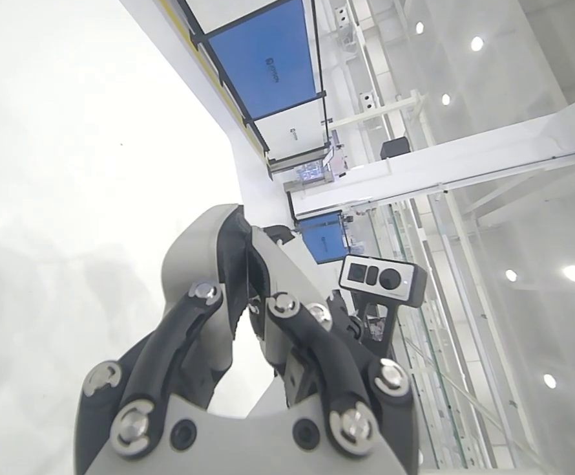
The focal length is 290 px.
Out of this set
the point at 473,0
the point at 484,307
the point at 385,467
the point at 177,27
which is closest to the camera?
the point at 385,467

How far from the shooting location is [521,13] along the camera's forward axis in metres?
2.836

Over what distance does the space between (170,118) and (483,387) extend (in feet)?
18.266

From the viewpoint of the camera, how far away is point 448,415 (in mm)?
4992

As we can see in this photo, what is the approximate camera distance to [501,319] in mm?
4298

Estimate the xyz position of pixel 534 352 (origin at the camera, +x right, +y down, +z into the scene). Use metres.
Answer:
(2.674, 1.230, 3.949)

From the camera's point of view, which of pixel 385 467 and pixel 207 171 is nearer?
pixel 385 467

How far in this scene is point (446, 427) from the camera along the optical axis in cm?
501.1

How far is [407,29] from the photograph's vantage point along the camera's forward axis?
4163 millimetres

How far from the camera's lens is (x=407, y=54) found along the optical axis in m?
4.333

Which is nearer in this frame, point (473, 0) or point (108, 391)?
point (108, 391)

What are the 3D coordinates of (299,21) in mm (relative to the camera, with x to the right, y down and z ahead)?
(59, -1311, 1657)

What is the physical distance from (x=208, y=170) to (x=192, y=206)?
0.399ft

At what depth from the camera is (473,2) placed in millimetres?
3207

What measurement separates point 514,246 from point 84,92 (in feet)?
14.729

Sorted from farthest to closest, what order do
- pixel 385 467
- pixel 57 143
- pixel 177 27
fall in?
1. pixel 177 27
2. pixel 57 143
3. pixel 385 467

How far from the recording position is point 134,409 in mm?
61

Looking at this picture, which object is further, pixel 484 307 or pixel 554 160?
pixel 484 307

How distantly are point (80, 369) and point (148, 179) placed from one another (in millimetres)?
212

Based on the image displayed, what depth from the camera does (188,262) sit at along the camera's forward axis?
103 millimetres

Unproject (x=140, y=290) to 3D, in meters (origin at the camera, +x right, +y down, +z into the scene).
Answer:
(-0.156, 0.054, 0.284)

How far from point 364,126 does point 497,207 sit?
6.080ft

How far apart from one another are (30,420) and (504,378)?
525.7 cm
